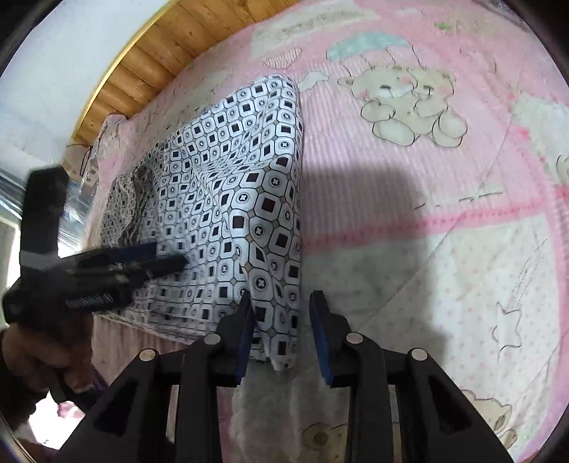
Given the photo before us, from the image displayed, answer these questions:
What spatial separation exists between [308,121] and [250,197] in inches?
2.82

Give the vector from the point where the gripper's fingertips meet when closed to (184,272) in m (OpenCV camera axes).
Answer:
(-0.068, -0.014, 0.009)

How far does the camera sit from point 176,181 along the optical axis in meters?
0.169

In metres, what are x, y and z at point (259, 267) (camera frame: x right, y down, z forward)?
(-0.010, 0.012, 0.094)

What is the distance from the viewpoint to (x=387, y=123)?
0.101 meters

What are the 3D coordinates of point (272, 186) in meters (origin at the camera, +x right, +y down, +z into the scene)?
(-0.005, -0.025, 0.102)

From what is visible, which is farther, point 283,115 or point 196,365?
point 283,115

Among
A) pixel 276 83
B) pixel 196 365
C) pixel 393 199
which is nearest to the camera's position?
pixel 196 365

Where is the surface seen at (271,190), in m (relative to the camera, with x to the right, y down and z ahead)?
(-0.005, -0.024, 0.101)

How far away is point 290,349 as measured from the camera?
91 millimetres

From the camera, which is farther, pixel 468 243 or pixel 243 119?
pixel 243 119

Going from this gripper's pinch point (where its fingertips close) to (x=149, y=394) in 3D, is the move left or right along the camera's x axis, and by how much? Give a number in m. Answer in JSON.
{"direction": "left", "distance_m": 0.038}

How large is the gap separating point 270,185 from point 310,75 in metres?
0.120

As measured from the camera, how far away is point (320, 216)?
0.352ft

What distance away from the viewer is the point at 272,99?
12.9 cm

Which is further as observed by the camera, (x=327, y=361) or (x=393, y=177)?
(x=393, y=177)

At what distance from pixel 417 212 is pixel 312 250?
0.176 feet

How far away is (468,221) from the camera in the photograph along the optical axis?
71mm

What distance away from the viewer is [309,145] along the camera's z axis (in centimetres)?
12.1

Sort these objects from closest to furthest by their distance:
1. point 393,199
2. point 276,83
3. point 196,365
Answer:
1. point 196,365
2. point 393,199
3. point 276,83

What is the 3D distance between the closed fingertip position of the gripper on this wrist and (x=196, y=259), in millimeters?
62

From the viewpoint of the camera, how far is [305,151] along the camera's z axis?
121mm

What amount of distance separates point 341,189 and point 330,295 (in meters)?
0.052

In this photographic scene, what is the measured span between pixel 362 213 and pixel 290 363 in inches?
3.04

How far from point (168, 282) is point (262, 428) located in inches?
4.58

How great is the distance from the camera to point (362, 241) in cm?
9.4

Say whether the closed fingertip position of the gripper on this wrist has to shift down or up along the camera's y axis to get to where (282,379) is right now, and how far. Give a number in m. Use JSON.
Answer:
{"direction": "down", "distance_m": 0.032}
